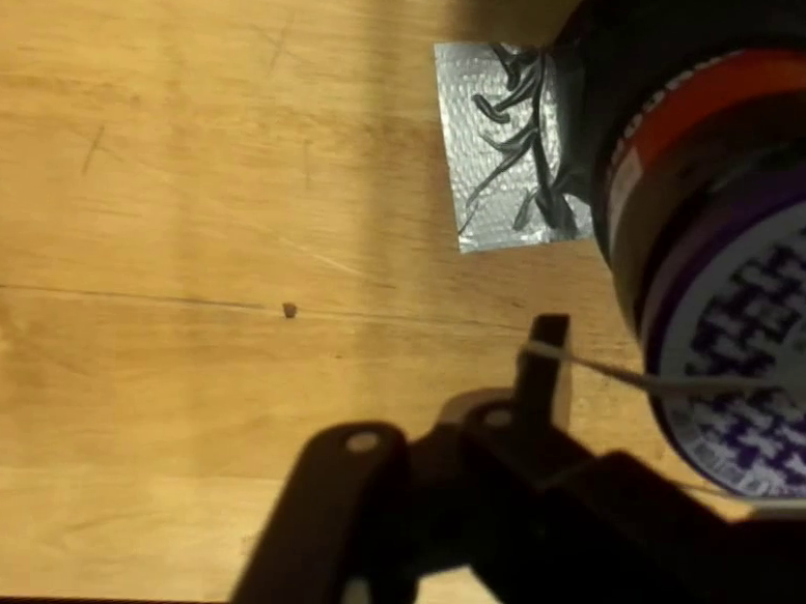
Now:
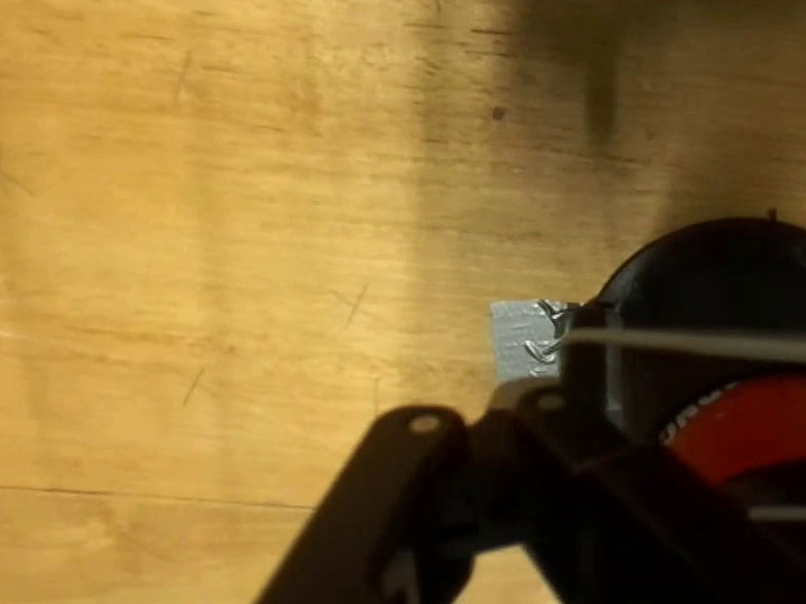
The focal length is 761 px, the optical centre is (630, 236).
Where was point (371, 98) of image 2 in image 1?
out of view
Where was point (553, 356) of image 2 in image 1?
[509, 115]
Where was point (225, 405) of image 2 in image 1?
[133, 173]
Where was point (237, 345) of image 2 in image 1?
[142, 94]
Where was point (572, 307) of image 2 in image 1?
[526, 50]
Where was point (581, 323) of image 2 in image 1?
on the gripper
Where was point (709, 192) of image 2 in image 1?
out of view
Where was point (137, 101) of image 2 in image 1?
out of view
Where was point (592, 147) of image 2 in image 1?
out of view
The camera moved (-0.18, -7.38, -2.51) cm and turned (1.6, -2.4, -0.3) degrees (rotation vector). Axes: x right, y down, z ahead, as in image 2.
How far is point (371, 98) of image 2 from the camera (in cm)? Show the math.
Same point in image 1: out of view, so can't triangulate
Depth by eye ≈ 22.4 cm
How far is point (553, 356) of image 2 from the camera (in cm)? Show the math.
Same point in image 1: (509, 115)
Lens distortion: small
Corrected for the turn = (509, 115) rotated by (-1.6, 2.4, 0.3) degrees = (542, 137)
Disparity in y = 137 - 356 = -219 px
Pixels from centre = 137 - 236 = -99 px
Depth = (focal length × move down - pixels from centre × move ahead) / disparity = (761 × (-7.38) - (-99) × (-2.51)) / (-219) = (-5616.18 - 248.49) / (-219) = -5864.67 / (-219) = 26.8 cm
